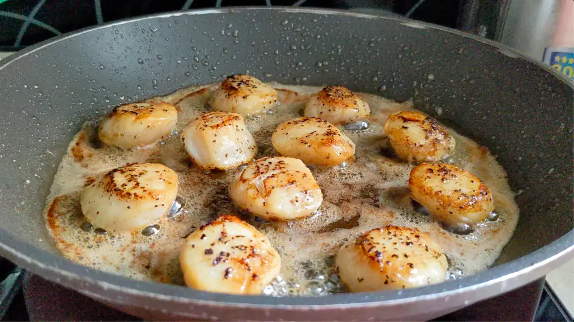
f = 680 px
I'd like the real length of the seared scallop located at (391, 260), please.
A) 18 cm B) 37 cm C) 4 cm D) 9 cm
C
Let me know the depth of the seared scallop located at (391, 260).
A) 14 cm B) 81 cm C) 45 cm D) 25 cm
D
